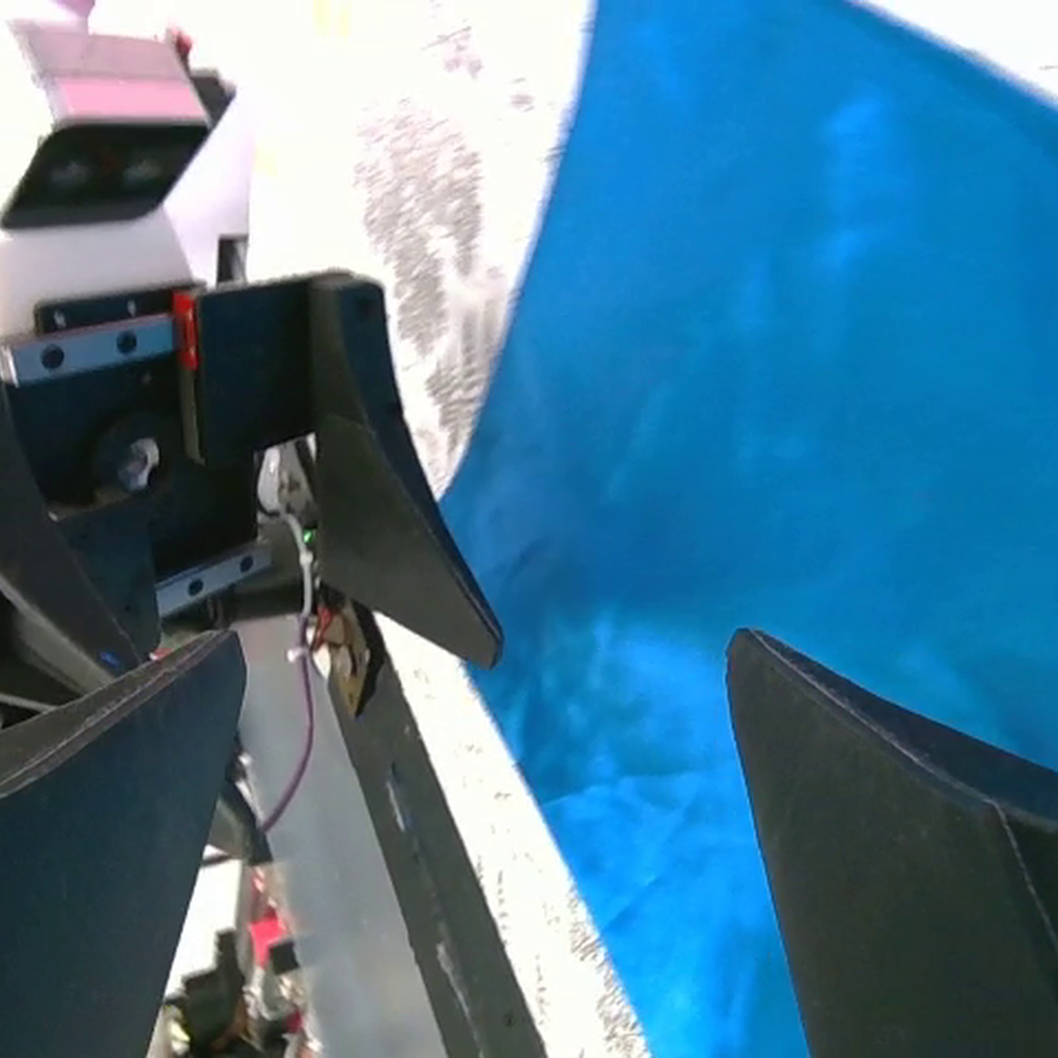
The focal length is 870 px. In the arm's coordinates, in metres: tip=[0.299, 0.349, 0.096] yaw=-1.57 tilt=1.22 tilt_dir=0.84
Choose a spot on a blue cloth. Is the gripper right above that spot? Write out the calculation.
Blue cloth: at (845, 386)
Spot straight below the gripper: (817, 598)
Gap right in the image: about 0.003 m
Gap up in the image: about 0.044 m
Image right, in the arm's axes = (cos(yaw), sin(yaw)) = (cos(-1.57), sin(-1.57)) = (0.001, -1.000)
Image up, in the arm's axes = (-sin(yaw), cos(yaw)) = (1.000, 0.001)
Move = gap right * image right + gap up * image up = 0.003 * (0.001, -1.000) + 0.044 * (1.000, 0.001) = (0.044, -0.003) m
Goal = tip + move = (0.299, 0.349) + (0.044, -0.003) = (0.343, 0.346) m
Distance to move = sqrt(0.044^2 + (-0.003)^2) = 0.044 m
Lined up (within 0.02 m)? 0.044 >= 0.02, so no
